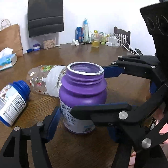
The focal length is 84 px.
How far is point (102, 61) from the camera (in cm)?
36.3
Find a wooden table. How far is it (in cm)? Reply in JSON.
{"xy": [68, 59], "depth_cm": 36.7}
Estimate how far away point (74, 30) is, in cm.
66.8
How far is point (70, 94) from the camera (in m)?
0.09
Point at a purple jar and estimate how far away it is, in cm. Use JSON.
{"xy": [83, 97], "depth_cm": 8.3}
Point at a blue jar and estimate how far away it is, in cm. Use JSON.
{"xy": [10, 103], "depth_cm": 10.4}
